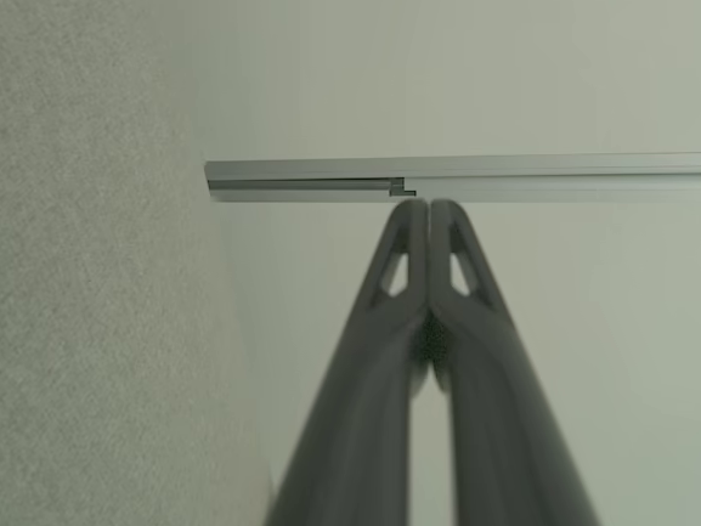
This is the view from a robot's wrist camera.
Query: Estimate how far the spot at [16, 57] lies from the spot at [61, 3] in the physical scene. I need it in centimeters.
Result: 4.5
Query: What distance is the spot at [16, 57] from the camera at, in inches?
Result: 9.6
